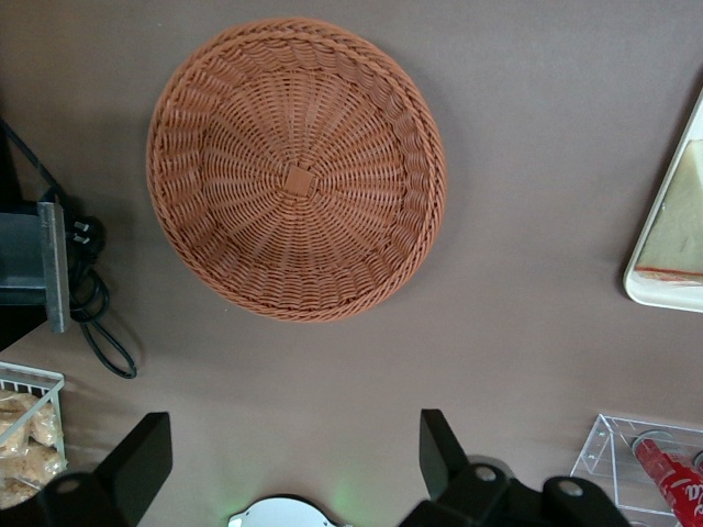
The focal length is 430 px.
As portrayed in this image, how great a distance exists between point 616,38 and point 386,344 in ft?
1.300

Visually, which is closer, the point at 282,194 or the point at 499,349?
the point at 282,194

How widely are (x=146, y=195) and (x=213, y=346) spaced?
0.208m

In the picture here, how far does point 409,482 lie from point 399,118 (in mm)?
519

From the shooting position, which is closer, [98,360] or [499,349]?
[499,349]

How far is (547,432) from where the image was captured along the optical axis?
1.889 ft

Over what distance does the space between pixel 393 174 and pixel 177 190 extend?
22.5cm

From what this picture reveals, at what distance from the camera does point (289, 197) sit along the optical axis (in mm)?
455

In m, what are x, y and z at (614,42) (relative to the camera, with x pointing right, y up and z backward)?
(0.239, 0.209, -0.390)

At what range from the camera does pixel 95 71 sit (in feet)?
1.434

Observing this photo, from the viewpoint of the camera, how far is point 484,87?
413 millimetres

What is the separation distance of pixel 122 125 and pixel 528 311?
504 mm

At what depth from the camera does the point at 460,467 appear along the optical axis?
115 millimetres

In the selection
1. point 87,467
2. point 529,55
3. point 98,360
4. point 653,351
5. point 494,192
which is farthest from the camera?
point 87,467

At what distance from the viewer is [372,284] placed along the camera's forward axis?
1.492ft

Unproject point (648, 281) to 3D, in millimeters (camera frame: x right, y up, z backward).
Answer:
(330, -14, -474)

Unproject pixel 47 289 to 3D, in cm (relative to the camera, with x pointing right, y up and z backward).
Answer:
(-32.4, -2.1, -44.7)

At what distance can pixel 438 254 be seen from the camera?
486 mm

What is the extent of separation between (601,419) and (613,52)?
44.3 centimetres

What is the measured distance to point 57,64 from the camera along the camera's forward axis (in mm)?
437

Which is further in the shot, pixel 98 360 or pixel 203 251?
pixel 98 360

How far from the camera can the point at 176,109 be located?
39.7 centimetres

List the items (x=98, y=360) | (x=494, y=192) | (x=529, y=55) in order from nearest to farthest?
(x=529, y=55)
(x=494, y=192)
(x=98, y=360)
